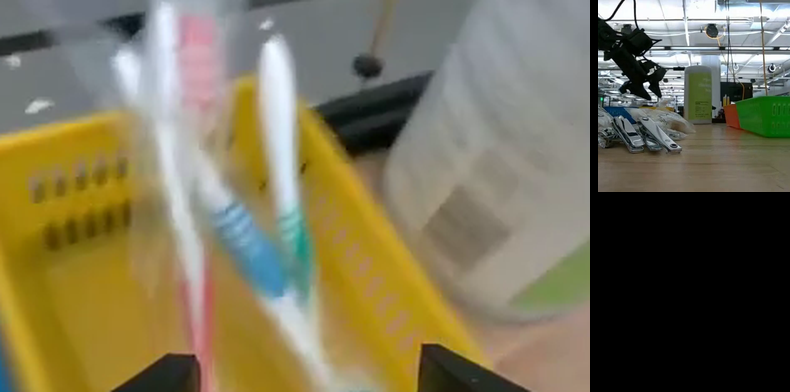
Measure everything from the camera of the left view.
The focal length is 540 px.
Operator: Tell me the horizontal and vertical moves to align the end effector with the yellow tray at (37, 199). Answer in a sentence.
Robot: To face the yellow tray at (37, 199) head-on, the hand should translate 3.3 inches left and 0.6 inches up.
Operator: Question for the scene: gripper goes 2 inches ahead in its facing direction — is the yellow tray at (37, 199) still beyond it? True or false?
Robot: True
